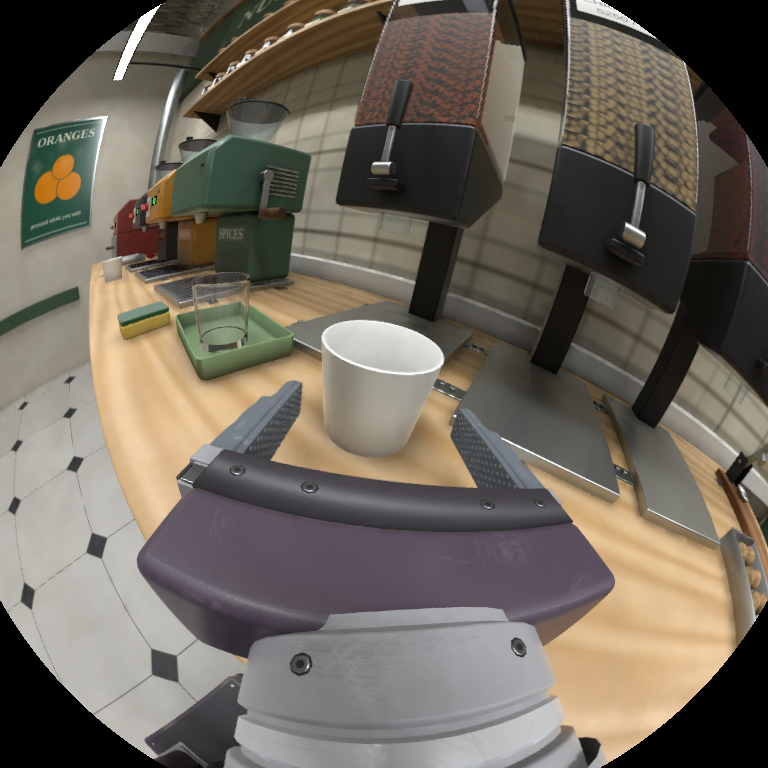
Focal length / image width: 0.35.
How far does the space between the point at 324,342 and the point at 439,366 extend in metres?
0.08

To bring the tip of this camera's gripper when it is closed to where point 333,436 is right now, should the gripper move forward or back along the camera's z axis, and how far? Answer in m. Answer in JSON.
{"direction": "forward", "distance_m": 0.030}

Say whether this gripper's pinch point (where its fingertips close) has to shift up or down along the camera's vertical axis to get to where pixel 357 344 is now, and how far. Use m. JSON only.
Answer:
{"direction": "up", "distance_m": 0.056}

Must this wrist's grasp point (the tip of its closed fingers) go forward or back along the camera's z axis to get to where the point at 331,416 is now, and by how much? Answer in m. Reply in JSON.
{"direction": "forward", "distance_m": 0.020}

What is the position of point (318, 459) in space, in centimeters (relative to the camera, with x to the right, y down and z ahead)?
(-5.2, 6.0, 20.0)

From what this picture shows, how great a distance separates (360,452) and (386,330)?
113 mm

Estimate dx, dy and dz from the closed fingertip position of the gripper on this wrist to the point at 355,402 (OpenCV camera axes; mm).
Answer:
(-16, -6, -4)

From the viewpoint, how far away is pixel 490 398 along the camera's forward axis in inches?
12.02

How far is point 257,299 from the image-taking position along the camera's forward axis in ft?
1.69

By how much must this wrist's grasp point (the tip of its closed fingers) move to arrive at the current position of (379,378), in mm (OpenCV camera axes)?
(0, -23, -20)

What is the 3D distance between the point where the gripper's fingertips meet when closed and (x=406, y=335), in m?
0.09

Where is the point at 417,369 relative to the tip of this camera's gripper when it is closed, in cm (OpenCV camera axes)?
(3.4, -3.2, 5.6)

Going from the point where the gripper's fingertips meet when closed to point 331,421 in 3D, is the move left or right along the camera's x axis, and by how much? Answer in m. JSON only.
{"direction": "left", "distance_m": 0.039}

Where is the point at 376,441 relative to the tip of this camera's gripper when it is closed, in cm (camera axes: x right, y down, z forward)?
(-0.3, 2.5, 1.7)

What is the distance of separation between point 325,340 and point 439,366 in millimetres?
84

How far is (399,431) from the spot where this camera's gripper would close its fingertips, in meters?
0.03

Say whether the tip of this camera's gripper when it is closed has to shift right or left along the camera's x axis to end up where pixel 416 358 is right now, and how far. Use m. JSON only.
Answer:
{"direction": "right", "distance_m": 0.033}

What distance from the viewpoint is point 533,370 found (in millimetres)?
423

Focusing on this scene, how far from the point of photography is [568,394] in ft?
1.21

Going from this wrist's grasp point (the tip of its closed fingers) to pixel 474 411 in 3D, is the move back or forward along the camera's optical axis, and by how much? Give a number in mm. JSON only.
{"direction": "forward", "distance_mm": 89}
